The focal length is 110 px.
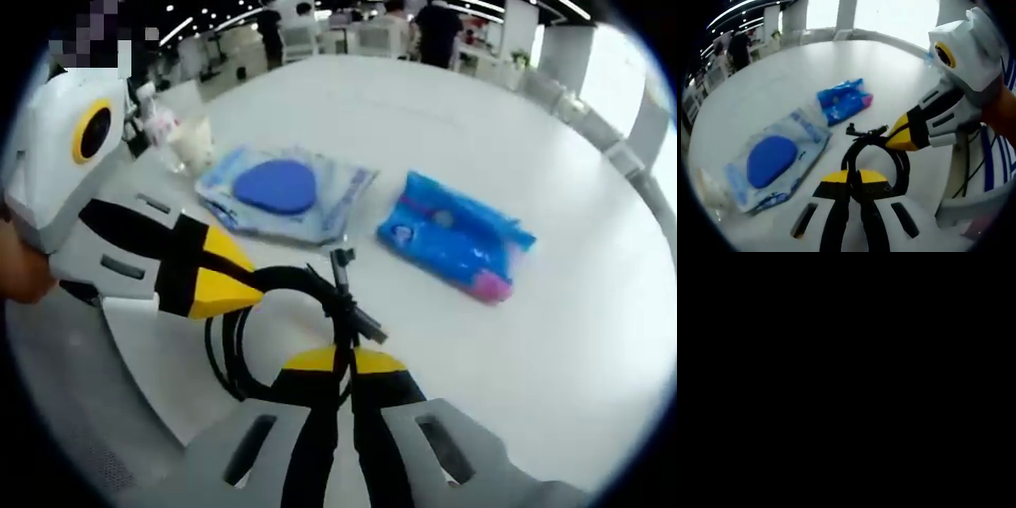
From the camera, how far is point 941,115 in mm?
89

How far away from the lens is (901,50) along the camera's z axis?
1237 mm

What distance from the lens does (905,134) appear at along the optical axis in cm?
12.2

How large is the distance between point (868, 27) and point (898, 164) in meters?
2.724

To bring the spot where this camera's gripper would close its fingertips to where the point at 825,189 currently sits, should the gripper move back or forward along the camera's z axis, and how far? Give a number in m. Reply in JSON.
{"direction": "back", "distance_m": 0.056}

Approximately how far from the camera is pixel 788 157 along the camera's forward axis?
0.145m

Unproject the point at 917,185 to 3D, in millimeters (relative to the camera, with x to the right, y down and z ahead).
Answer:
(111, 106, 146)

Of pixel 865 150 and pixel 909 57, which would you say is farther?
pixel 909 57

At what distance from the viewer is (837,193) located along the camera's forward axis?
0.216ft

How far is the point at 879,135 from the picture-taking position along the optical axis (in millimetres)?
161

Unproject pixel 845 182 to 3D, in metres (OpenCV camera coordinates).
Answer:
(-0.006, 0.048, 0.081)

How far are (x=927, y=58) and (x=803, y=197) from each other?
1490 mm

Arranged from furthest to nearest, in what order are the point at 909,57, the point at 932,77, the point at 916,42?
the point at 916,42 → the point at 909,57 → the point at 932,77

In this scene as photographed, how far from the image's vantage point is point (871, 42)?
4.066ft

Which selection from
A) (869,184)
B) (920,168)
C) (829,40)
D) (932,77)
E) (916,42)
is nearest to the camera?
(869,184)

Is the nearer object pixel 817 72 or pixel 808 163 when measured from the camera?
pixel 808 163

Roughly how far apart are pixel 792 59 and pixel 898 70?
570mm

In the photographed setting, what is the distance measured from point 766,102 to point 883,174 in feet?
1.057

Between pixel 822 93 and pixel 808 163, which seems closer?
pixel 808 163

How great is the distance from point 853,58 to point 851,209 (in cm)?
61.1

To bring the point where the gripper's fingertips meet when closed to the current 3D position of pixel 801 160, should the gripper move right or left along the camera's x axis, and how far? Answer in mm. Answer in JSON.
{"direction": "left", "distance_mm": 75}

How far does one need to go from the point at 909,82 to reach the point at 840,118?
373mm

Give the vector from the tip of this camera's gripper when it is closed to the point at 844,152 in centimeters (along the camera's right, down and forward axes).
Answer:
(-1.1, -0.2, 5.2)

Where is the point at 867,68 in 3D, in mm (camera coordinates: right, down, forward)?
(64, -229, 431)

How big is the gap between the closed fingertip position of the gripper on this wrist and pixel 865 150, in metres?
0.064

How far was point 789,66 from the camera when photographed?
39.3 centimetres

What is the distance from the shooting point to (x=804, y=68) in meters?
0.376
